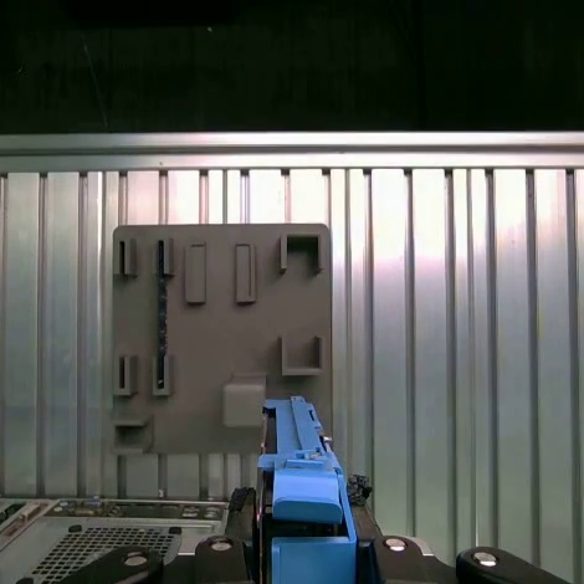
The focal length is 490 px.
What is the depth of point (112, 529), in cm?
39.5
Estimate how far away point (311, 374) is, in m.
0.427
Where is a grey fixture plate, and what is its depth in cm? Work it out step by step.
Pixel: (223, 337)
Endpoints: (223, 224), (223, 452)
Span in pixels = 452 - 224 = 228 px
Physical span: about 21.6 cm
Distance = focal length * physical span / span in pixels = 490 * 21.6 / 228 = 46.4 cm
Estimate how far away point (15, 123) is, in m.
1.283
